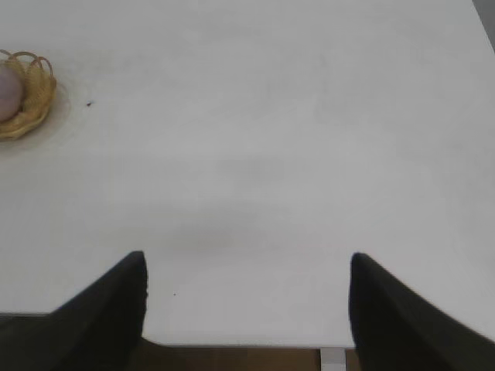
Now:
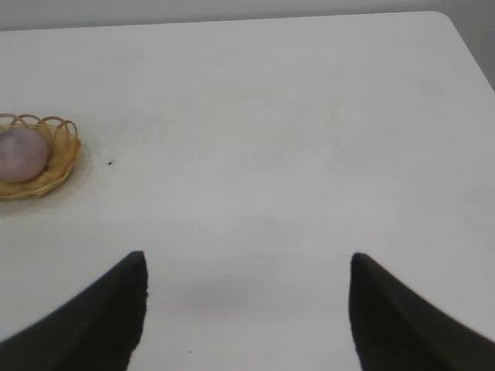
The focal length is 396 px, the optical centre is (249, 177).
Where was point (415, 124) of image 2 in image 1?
[405, 71]
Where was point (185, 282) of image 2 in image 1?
[169, 228]
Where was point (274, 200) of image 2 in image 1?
[259, 148]
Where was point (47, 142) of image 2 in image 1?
[20, 80]
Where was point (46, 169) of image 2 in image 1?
[21, 110]
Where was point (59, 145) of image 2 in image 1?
[33, 84]
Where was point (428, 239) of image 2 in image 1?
[407, 190]
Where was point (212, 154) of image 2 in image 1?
[196, 98]
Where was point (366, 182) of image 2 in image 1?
[351, 132]
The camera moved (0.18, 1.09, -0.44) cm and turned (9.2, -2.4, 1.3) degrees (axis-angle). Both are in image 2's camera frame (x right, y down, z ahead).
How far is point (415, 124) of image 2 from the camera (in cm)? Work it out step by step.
Same point in image 1: (405, 71)
Lens distortion: small
With the camera's turn undone = (405, 71) rotated by (-9.2, 2.4, -1.3) degrees = (418, 132)
Shift in y = 132 - 124 = 8 px, too small to triangulate
Estimated depth ≈ 46.1 cm
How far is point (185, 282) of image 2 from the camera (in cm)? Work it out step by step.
Same point in image 1: (169, 228)
Lens distortion: small
With the camera's turn undone = (169, 228) rotated by (-9.2, 2.4, -1.3) degrees = (186, 296)
Shift in y = 296 - 282 = 14 px
Pixels from centre = 296 - 177 = 119 px
Depth = (focal length · move down - pixels from centre · move ahead) / shift = (396 · 1.09 - 119 · (-0.44)) / 14 = (431.64 - (-52.36)) / 14 = 484 / 14 = 34.6 cm
